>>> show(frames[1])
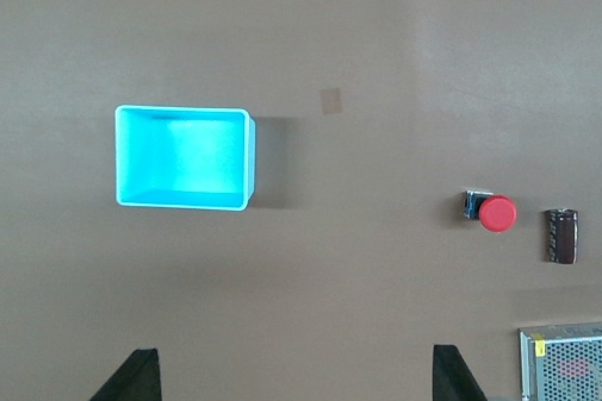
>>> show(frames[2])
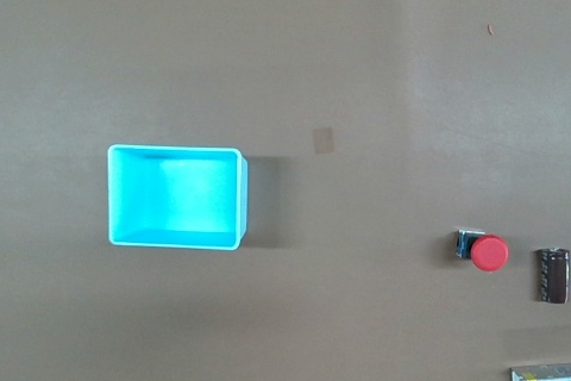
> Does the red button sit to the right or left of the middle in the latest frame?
right
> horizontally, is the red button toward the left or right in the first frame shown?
right
